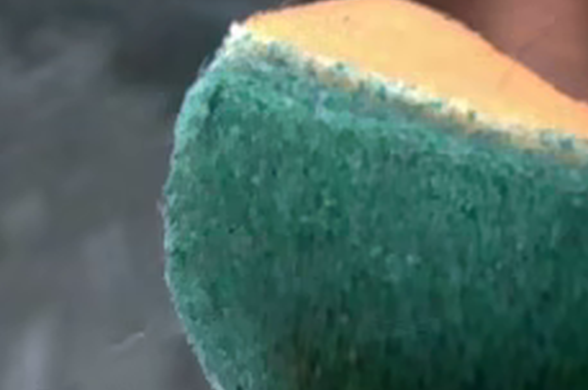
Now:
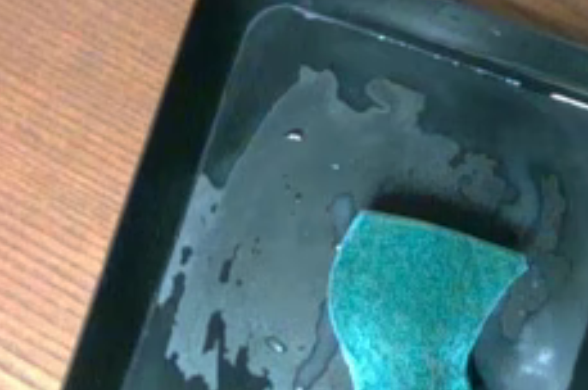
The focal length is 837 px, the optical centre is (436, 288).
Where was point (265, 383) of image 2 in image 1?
out of view
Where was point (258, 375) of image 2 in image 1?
out of view
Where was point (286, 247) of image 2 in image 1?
out of view
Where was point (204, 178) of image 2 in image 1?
out of view
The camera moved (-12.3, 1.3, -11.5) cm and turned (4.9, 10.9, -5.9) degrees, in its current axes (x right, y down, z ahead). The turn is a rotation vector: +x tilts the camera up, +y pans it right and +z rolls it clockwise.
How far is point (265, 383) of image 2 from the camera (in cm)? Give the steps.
In image 1: out of view, so can't triangulate
Depth ≈ 33.0 cm
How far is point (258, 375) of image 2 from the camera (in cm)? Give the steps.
In image 1: out of view, so can't triangulate
Depth ≈ 33.0 cm
